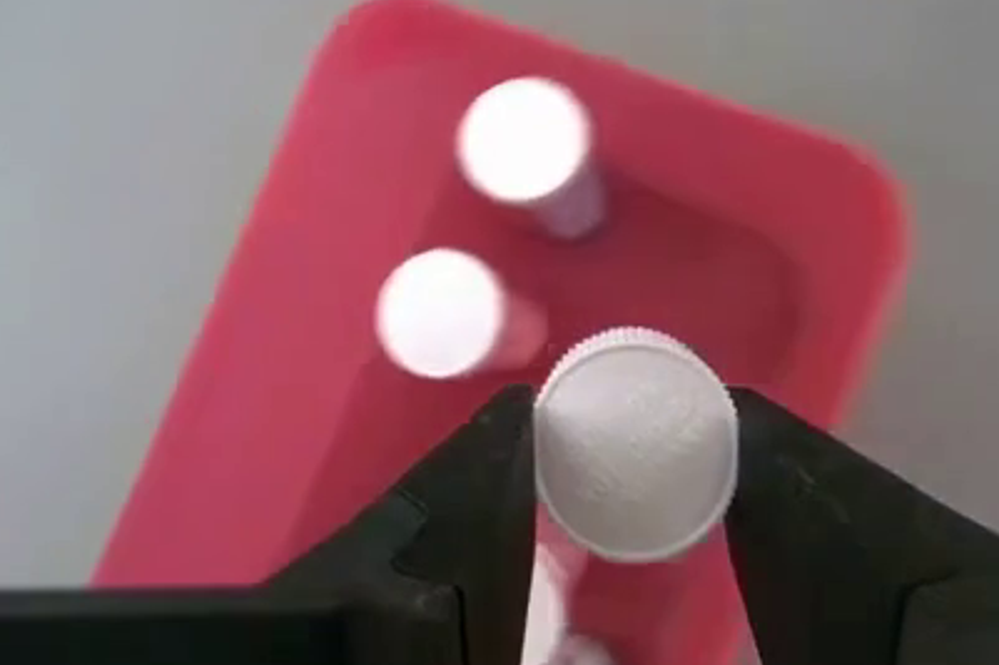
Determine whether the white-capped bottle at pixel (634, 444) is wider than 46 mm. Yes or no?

No

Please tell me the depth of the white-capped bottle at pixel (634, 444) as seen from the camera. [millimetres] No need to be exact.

91 mm

